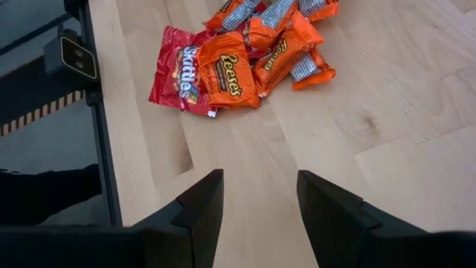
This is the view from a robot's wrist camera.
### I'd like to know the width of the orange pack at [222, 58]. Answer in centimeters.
4.9

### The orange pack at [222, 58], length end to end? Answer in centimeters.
7.1

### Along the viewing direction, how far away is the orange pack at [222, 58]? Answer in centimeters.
24.2

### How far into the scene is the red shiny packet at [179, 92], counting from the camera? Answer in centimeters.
25.2

